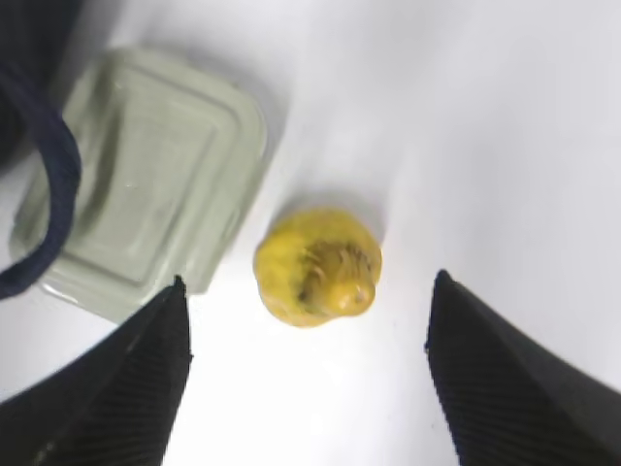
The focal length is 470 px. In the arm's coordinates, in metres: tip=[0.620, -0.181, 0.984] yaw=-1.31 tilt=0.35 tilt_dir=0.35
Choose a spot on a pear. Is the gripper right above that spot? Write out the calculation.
Pear: pixel (319, 267)
Where the gripper would land: (311, 240)
Error right in the image ≈ 0.005 m
Error up in the image ≈ -0.014 m
Image right, in the arm's axes = (cos(yaw), sin(yaw)) = (cos(-1.31), sin(-1.31)) = (0.258, -0.966)
Image up, in the arm's axes = (-sin(yaw), cos(yaw)) = (0.966, 0.258)
Move = error right · image right + error up · image up = 0.005 · (0.258, -0.966) + (-0.014) · (0.966, 0.258) = (-0.012, -0.008) m
New position = tip + move = (0.620, -0.181) + (-0.012, -0.008) = (0.608, -0.189) m
Distance to move = √((-0.012)² + (-0.008)²) = 0.014 m
Lined up (within 0.02 m)? 0.014 < 0.02, so yes
